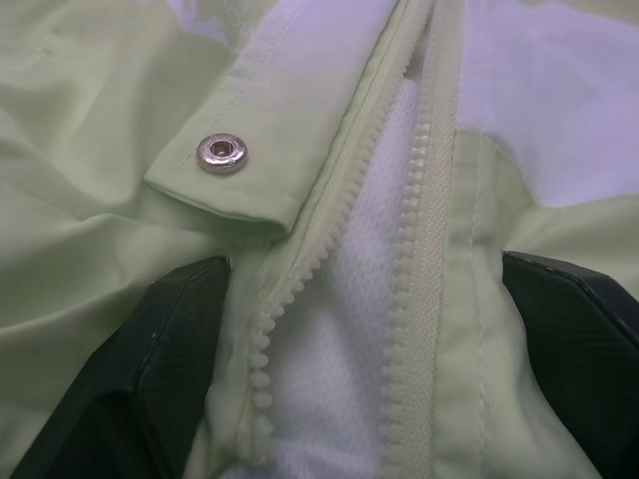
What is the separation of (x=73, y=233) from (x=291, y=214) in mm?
46

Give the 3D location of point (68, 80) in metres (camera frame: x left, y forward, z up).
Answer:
(0.074, 0.115, 0.047)

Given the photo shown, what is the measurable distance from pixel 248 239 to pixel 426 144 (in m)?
0.05

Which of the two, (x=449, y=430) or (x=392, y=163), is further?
(x=392, y=163)

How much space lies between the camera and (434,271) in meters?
0.08

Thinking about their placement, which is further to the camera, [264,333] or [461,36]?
[461,36]

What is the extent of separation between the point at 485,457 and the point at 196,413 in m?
0.05

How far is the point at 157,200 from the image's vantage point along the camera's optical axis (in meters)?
0.09

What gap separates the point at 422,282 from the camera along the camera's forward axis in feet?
0.26

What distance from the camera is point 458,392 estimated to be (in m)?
0.07

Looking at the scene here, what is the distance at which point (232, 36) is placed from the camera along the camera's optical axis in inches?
5.10

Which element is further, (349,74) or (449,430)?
(349,74)

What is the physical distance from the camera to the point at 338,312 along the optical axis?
0.272ft

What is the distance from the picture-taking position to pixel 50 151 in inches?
3.87

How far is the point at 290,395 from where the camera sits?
7.8 cm

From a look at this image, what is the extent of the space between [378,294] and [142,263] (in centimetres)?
5.0

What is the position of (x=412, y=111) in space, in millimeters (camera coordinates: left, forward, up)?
(-25, 106, 35)

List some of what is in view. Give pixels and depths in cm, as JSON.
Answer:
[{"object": "silver snap button", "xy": [221, 153], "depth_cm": 9.3}]
